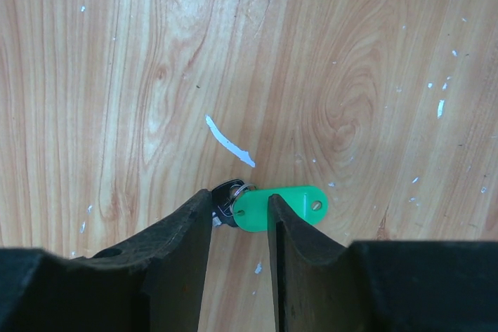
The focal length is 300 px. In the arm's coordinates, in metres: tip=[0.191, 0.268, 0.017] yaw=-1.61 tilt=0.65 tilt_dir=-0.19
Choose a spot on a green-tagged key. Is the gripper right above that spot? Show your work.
Green-tagged key: pixel (306, 198)
Going straight down, the gripper lands at: (238, 197)
Gap right in the image ≈ 0.035 m
Gap up in the image ≈ -0.003 m
Image right, in the arm's axes = (cos(yaw), sin(yaw)) = (cos(-1.61), sin(-1.61)) = (-0.039, -0.999)
Image up, in the arm's axes = (-sin(yaw), cos(yaw)) = (0.999, -0.039)
Move = gap right * image right + gap up * image up = 0.035 * (-0.039, -0.999) + (-0.003) * (0.999, -0.039) = (-0.004, -0.035) m
Target = tip + move = (0.191, 0.268) + (-0.004, -0.035) = (0.187, 0.233) m
Distance to move = sqrt((-0.004)^2 + (-0.035)^2) = 0.035 m
Lined up (within 0.02 m)? 0.035 >= 0.02, so no
